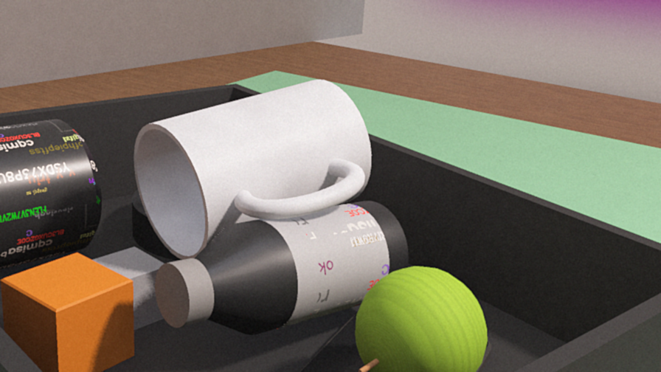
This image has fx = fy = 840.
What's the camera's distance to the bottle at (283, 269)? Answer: Close to 39.3 centimeters.
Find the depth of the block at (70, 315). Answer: It's 37.8 centimeters away.
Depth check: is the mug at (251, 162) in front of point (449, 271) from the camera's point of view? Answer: Yep
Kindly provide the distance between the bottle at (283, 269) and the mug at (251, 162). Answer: Roughly 6.7 centimeters.
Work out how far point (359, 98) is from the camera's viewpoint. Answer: Roughly 95.4 centimeters from the viewpoint.
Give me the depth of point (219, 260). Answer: Estimated at 38.9 centimeters.
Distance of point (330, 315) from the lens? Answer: I'd estimate 47.2 centimeters.
